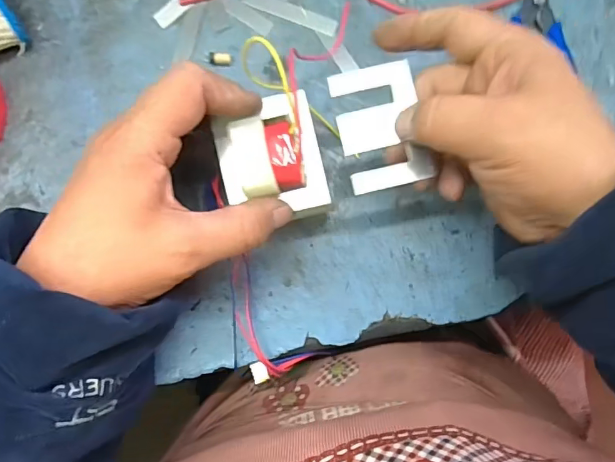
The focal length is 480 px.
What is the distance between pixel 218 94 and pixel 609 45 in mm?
269

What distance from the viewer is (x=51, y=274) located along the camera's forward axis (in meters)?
0.231

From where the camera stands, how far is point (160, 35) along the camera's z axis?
0.340m

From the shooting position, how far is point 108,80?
0.337 meters

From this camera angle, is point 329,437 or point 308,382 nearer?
point 329,437

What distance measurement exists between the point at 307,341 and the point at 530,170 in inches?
6.83

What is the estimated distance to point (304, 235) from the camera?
1.060 ft

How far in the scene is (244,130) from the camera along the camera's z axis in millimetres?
270

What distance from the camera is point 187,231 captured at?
0.236 m

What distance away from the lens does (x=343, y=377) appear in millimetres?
322

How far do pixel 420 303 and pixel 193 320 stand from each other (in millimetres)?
150

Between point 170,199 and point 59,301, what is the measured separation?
0.223 feet

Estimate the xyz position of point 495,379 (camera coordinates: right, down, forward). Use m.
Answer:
(0.142, 0.112, 0.351)

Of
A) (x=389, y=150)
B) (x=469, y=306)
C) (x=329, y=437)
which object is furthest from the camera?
(x=469, y=306)

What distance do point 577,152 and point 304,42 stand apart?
0.643ft

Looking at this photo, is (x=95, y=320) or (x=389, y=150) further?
(x=389, y=150)

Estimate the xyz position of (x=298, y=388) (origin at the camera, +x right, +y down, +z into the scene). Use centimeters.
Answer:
(-0.5, 10.8, 32.6)

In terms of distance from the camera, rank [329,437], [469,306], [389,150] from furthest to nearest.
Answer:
1. [469,306]
2. [389,150]
3. [329,437]

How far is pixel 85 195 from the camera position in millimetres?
232

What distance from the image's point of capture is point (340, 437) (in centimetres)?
21.2

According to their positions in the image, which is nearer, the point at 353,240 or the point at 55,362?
the point at 55,362

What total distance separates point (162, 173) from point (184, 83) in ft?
0.143

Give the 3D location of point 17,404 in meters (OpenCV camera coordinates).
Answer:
(-0.133, 0.080, 0.225)
